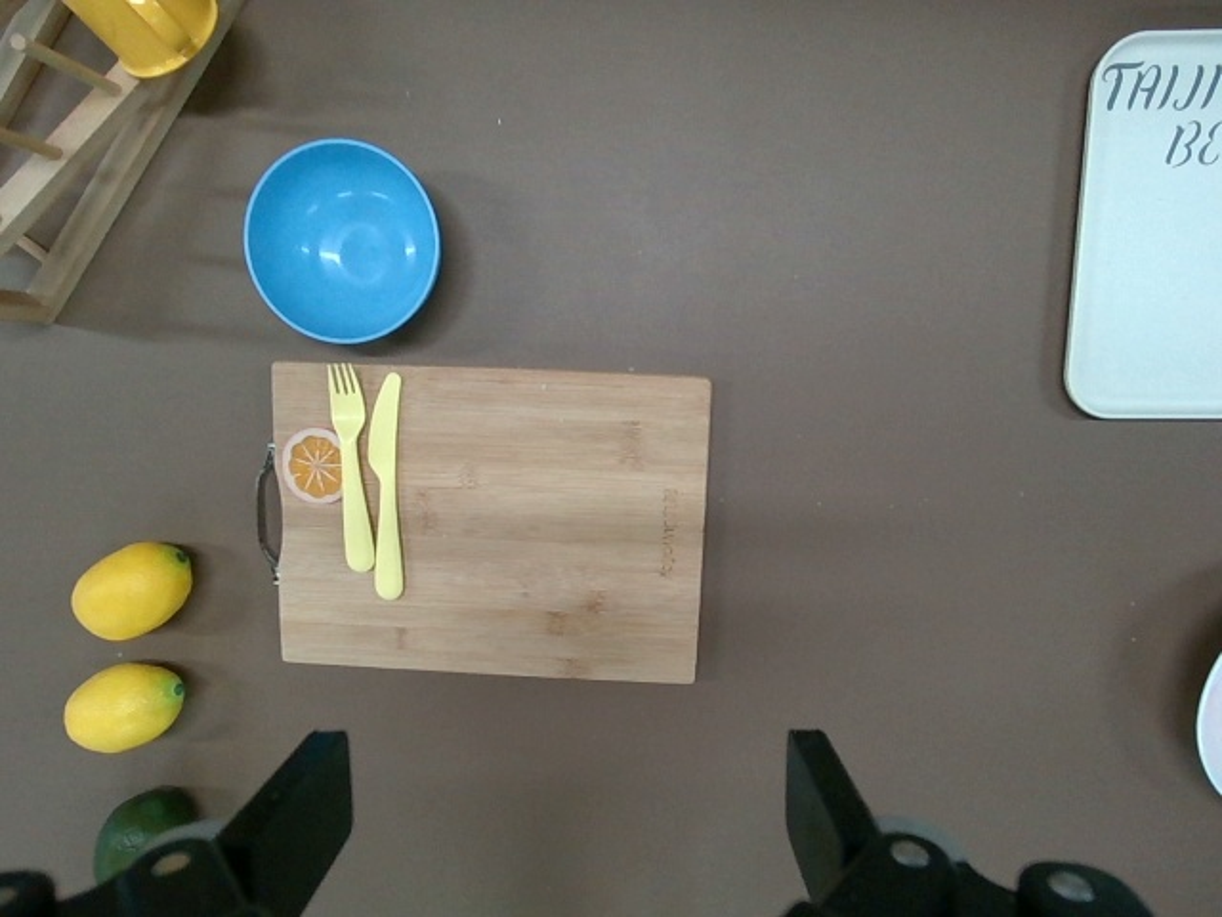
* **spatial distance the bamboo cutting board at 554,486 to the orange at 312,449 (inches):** 7.2
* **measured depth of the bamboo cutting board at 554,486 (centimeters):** 55.0
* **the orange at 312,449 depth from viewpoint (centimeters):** 54.7
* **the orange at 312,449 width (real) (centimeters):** 4.4
